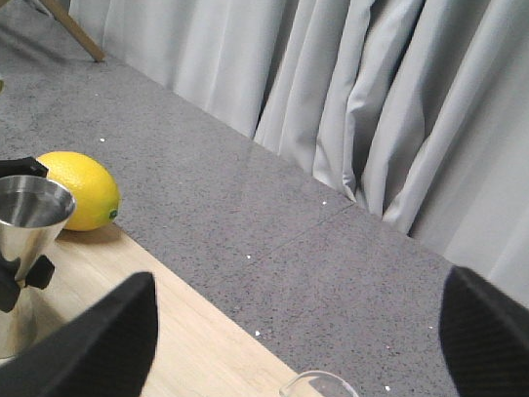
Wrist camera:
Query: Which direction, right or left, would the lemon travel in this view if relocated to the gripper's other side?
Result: right
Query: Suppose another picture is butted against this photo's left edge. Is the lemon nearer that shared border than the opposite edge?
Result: yes
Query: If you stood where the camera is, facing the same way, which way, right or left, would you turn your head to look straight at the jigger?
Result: left
